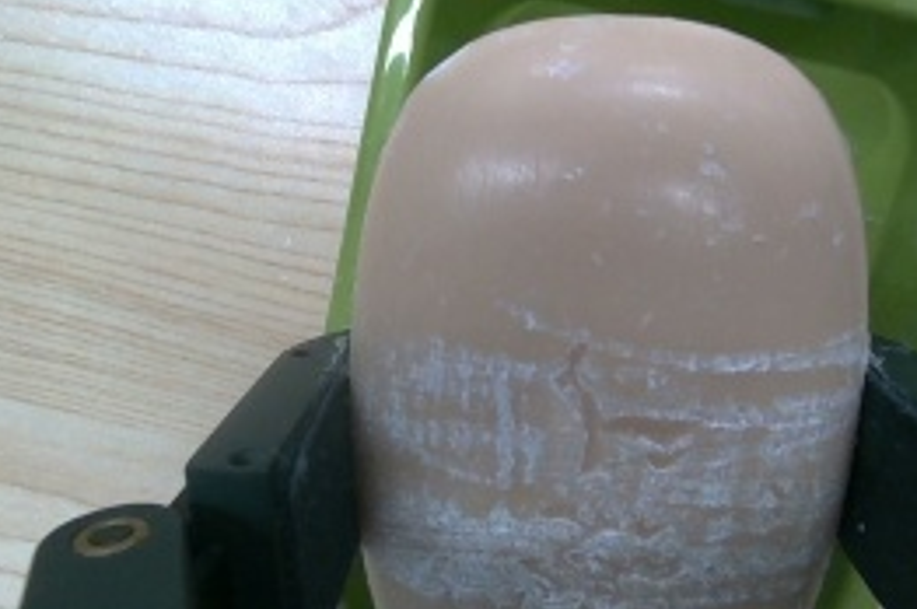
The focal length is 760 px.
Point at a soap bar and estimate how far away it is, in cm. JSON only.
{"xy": [614, 327], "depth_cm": 6.9}
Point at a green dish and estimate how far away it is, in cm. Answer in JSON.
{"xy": [897, 36], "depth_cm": 11.0}
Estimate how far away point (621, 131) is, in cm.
6.7
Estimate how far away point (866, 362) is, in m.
0.08
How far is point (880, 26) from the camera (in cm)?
10.9
